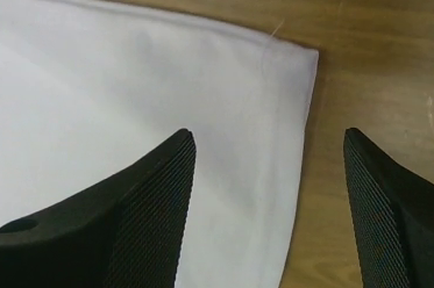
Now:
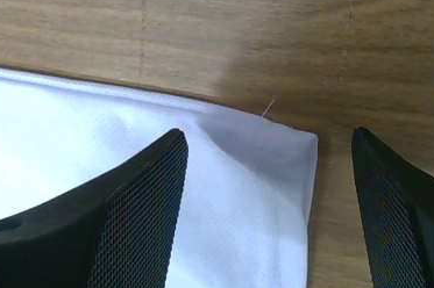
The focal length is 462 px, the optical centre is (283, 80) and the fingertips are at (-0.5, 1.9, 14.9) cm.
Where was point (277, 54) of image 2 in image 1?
out of view
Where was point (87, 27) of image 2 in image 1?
out of view
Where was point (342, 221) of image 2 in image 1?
[333, 132]
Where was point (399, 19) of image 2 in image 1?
out of view
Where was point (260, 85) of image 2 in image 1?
[272, 7]
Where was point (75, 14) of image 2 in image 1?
out of view
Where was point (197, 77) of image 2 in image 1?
out of view
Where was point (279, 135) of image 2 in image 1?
[286, 51]
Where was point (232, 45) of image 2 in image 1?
out of view
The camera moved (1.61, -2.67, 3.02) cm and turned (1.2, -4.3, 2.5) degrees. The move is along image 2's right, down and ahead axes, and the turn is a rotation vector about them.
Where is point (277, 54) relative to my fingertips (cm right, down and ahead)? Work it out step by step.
Same point in image 1: out of view, so can't triangulate
Depth by eye ≈ 15.0 cm
Right of the camera = (x − centre x) × depth ÷ focal length = (277 − 283) × 15.0 ÷ 462 = -0.2 cm
Down from the camera = (y − centre y) × depth ÷ focal length = (54 − 80) × 15.0 ÷ 462 = -0.8 cm
From the fingertips = (right, down, depth) − fingertips = (-0.2, -0.8, 15.0) − (-0.5, 1.9, 14.9) = (0.3, -2.7, 0.1) cm
Would closing now pinch that exact spot? no
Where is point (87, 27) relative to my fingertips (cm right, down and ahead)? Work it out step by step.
Same point in image 1: out of view, so can't triangulate
Depth by eye ≈ 16.3 cm
Right of the camera = (x − centre x) × depth ÷ focal length = (87 − 283) × 16.3 ÷ 462 = -6.9 cm
Down from the camera = (y − centre y) × depth ÷ focal length = (27 − 80) × 16.3 ÷ 462 = -1.9 cm
From the fingertips = (right, down, depth) − fingertips = (-6.9, -1.9, 16.3) − (-0.5, 1.9, 14.9) = (-6.4, -3.8, 1.4) cm
Would closing now pinch that exact spot? no
